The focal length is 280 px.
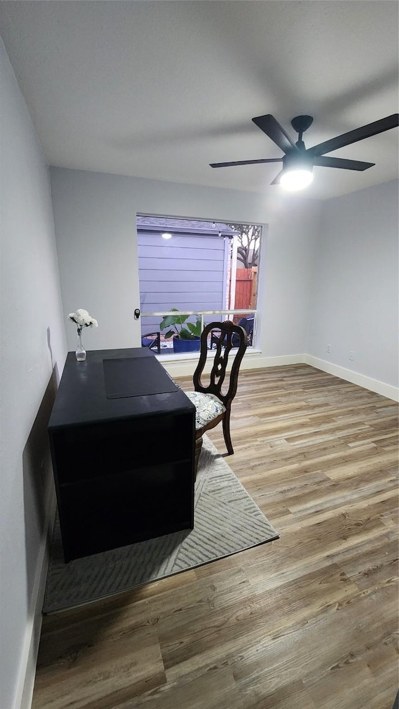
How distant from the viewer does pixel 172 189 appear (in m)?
3.28

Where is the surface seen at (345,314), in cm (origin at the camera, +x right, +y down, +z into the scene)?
(198, -54, 383)

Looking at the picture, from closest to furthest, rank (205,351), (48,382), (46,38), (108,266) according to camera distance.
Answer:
(46,38)
(48,382)
(205,351)
(108,266)

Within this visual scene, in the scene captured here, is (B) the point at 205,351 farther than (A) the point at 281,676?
Yes

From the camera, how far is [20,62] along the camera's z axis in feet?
4.56

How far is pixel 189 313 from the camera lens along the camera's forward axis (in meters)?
3.86

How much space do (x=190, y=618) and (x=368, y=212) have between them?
414cm

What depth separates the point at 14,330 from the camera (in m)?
1.13

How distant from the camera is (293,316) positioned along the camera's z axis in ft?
14.3

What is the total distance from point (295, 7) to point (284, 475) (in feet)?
7.95

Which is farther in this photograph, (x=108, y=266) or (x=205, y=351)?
(x=108, y=266)

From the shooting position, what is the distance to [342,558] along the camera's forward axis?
1.44 meters

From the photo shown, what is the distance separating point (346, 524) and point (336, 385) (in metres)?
2.33

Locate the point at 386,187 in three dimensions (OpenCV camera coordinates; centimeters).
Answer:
(210, -187, 315)

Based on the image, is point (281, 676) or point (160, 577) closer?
point (281, 676)

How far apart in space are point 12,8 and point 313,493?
2838mm

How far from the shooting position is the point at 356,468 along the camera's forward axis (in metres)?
2.12

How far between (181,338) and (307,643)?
11.1ft

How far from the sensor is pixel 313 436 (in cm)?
252

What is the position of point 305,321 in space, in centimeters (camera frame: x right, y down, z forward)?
(167, -52, 445)

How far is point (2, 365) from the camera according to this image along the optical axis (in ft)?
3.16

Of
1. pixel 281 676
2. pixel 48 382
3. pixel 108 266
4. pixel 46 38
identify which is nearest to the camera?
pixel 281 676

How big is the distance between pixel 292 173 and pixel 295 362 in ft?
10.2
